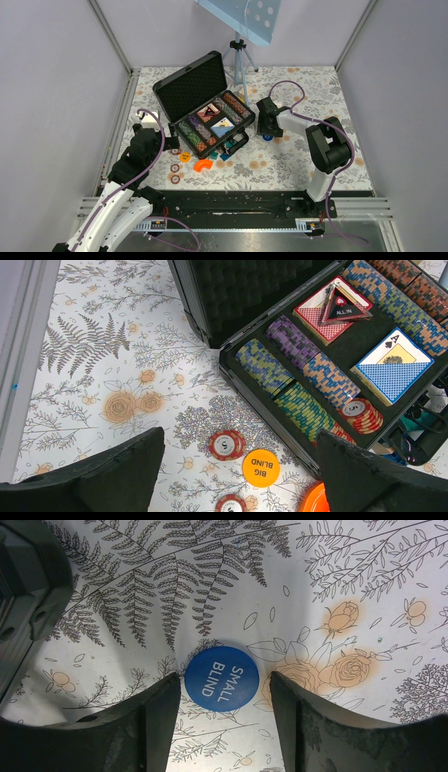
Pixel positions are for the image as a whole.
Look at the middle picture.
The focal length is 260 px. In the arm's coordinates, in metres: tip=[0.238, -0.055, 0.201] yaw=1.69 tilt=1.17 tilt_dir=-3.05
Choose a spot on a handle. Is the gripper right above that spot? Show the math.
Handle: pixel (445, 425)
Spot straight below the gripper: (229, 459)
Error right in the picture ≈ 0.278 m
Error up in the picture ≈ 0.041 m
Picture right, in the arm's axes = (cos(yaw), sin(yaw)) = (cos(1.69), sin(1.69)) = (-0.119, 0.993)
Picture up, in the arm's axes = (-sin(yaw), cos(yaw)) = (-0.993, -0.119)
Move = error right * picture right + error up * picture up = 0.278 * (-0.119, 0.993) + 0.041 * (-0.993, -0.119) = (-0.074, 0.271) m
New position = tip + move = (0.238, -0.055) + (-0.074, 0.271) = (0.164, 0.216) m
Distance to move = sqrt((-0.074)^2 + 0.271^2) = 0.281 m
Lined up (within 0.02 m)? 0.281 >= 0.02, so no
